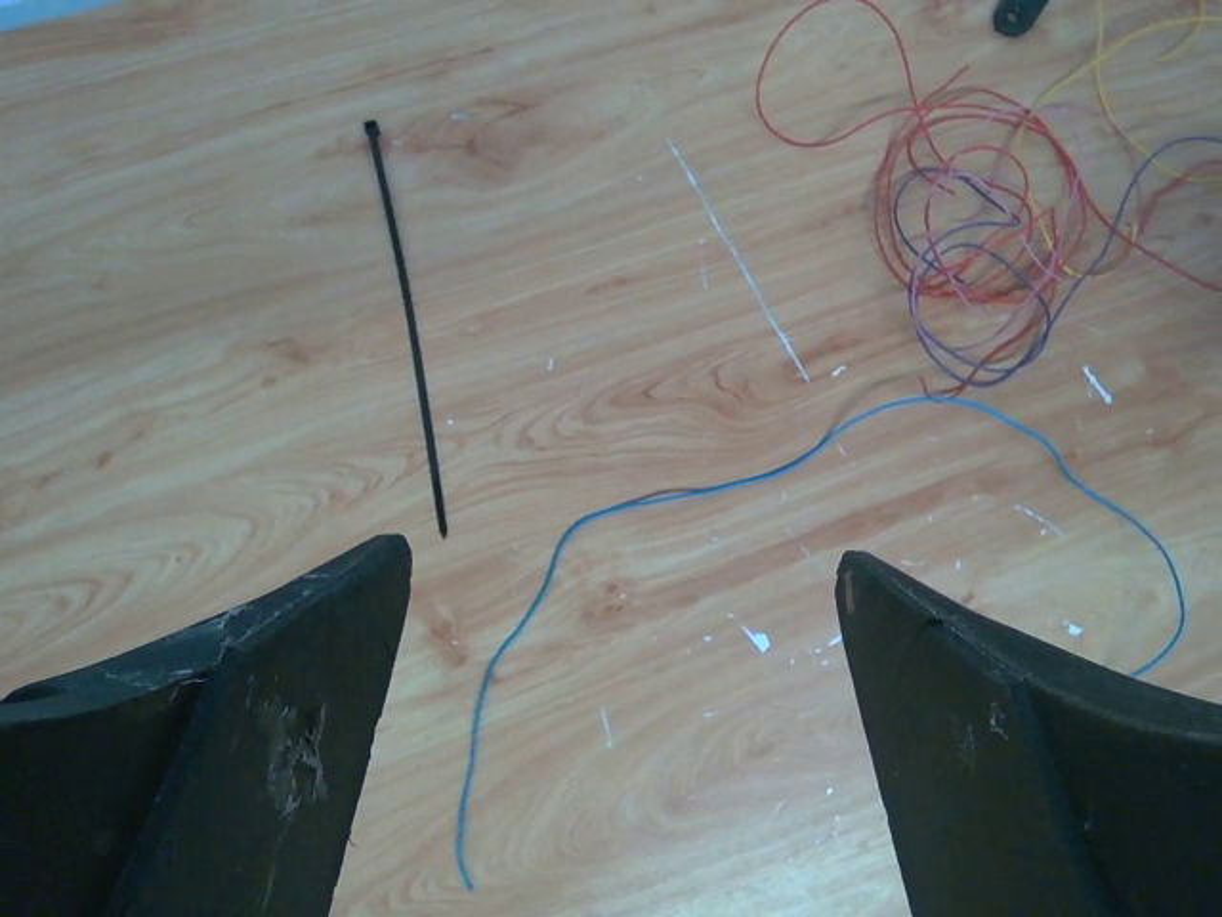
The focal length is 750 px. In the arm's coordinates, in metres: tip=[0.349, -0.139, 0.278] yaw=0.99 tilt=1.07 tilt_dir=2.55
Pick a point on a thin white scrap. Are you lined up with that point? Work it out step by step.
Thin white scrap: at (673, 144)
Where the gripper would land if it went straight down: (613, 592)
Offset right in the image ~ 0.028 m
Offset up in the image ~ 0.265 m
Image right, in the arm's axes = (cos(yaw), sin(yaw)) = (cos(0.99), sin(0.99)) = (0.549, 0.836)
Image up, in the arm's axes = (-sin(yaw), cos(yaw)) = (-0.836, 0.549)
Move = offset right * image right + offset up * image up = 0.028 * (0.549, 0.836) + 0.265 * (-0.836, 0.549) = (-0.206, 0.169) m
New position = tip + move = (0.349, -0.139) + (-0.206, 0.169) = (0.143, 0.030) m
Length of the move = sqrt((-0.206)**2 + 0.169**2) = 0.266 m
Lined up (within 0.02 m)? 0.266 >= 0.02, so no
